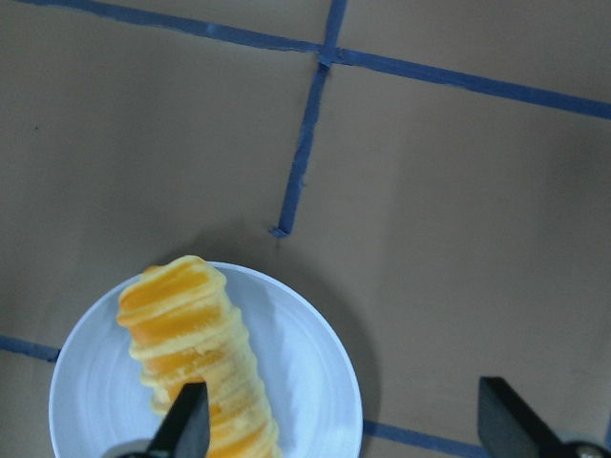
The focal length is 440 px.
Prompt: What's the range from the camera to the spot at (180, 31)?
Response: Roughly 29.4 centimeters.

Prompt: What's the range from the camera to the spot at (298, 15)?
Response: Roughly 28.9 centimeters.

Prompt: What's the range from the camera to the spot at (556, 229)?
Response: Roughly 28.6 centimeters.

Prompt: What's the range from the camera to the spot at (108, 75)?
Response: Roughly 29.8 centimeters.

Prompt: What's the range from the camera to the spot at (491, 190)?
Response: Roughly 28.7 centimeters.

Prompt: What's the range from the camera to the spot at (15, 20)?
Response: Roughly 29.9 centimeters.

